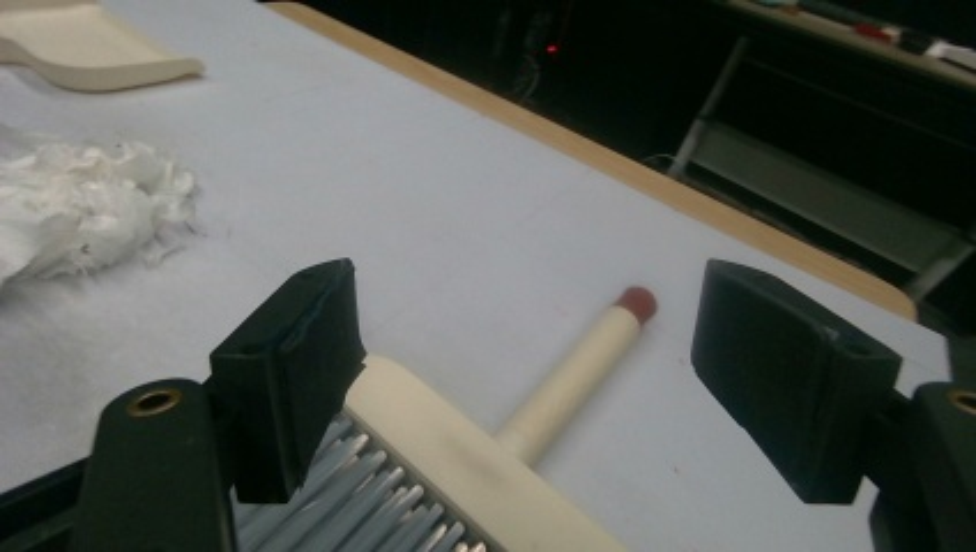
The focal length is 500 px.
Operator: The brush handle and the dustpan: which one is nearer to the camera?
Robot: brush handle
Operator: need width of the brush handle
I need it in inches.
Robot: 0.8
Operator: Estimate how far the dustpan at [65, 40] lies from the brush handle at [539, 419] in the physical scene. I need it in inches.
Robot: 19.4
